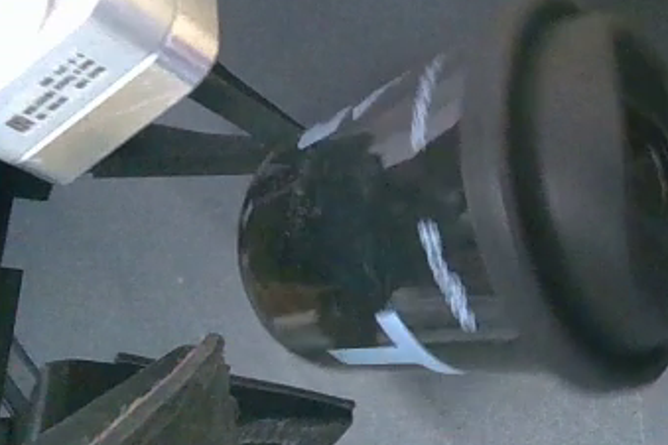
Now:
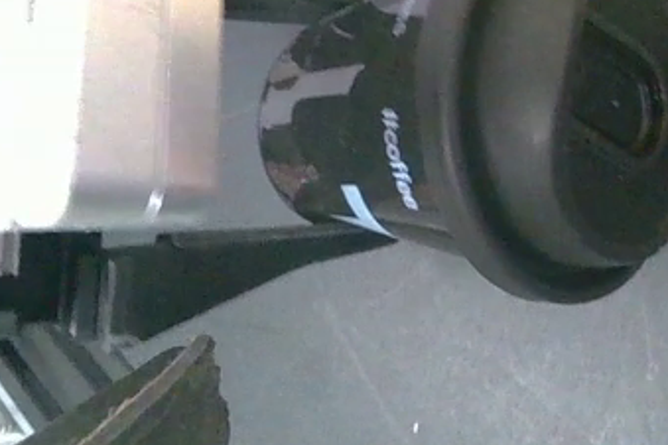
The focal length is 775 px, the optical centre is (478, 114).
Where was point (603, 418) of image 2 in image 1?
out of view
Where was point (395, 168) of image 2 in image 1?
moved
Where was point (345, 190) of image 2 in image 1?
moved
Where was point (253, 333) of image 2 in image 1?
hidden
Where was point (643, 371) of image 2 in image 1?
out of view
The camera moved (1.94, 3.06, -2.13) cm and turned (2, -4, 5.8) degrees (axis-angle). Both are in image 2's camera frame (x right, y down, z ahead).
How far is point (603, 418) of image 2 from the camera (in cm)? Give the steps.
Match in image 1: out of view, so can't triangulate
Estimated depth: about 21.8 cm
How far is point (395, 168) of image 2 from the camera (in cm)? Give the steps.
Match in image 1: it moved, so can't triangulate
Estimated depth: about 16.3 cm
